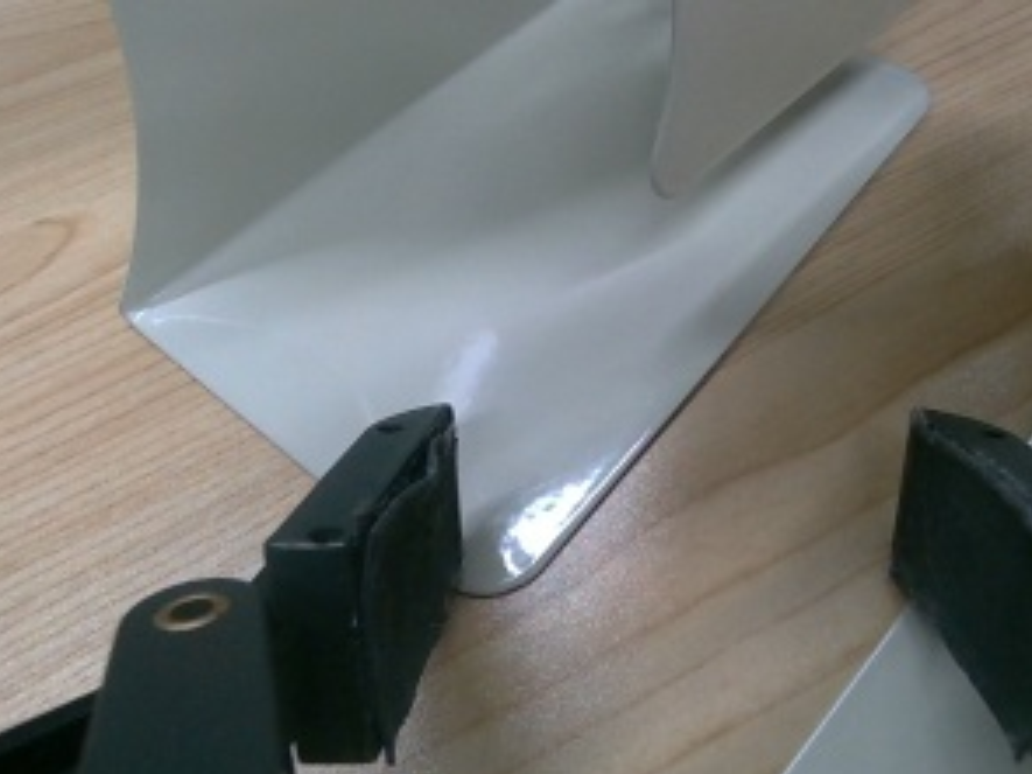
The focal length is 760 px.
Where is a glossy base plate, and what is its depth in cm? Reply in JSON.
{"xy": [564, 316], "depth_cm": 12.7}
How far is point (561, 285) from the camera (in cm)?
13.1
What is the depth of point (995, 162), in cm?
14.5
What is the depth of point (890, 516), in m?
0.11
